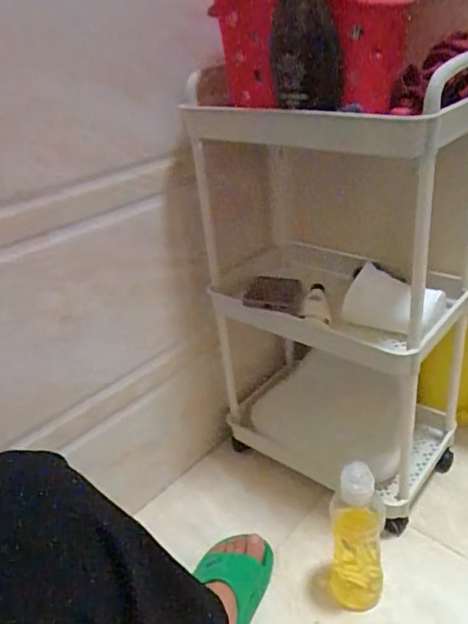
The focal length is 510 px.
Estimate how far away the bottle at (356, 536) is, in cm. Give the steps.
Opposite edges: (358, 461), (356, 611)
Actual size ≈ 20.1 cm
Size in pixels = √((358 - 356)² + (611 - 461)²) = 150 px
Distance = focal length × actual size / size in pixels = 510 × 20.1 / 150 = 68.3 cm
